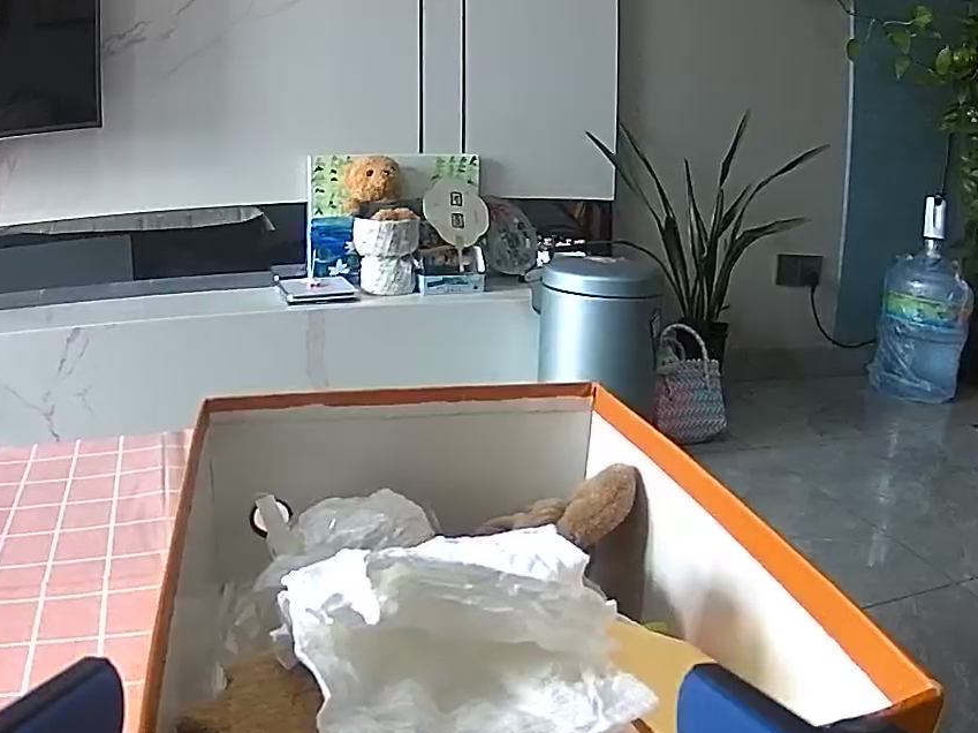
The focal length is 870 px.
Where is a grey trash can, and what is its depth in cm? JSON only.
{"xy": [599, 308], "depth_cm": 154.6}
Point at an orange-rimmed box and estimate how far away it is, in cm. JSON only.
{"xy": [702, 568], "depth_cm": 34.3}
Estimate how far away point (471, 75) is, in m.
1.765
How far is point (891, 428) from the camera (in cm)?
188.8
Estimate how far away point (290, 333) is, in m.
1.638
